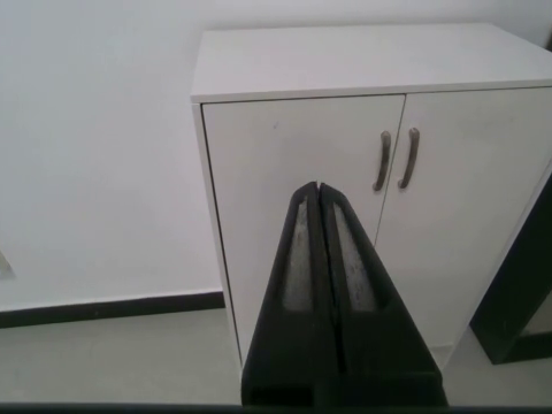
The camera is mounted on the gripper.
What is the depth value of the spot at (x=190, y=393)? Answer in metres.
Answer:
0.939
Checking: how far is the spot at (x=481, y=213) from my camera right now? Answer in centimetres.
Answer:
59.9
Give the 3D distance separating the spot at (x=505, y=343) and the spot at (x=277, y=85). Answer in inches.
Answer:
34.3
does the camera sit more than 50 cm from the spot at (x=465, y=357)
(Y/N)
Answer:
Y.
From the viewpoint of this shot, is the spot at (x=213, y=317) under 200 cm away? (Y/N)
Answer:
Y.
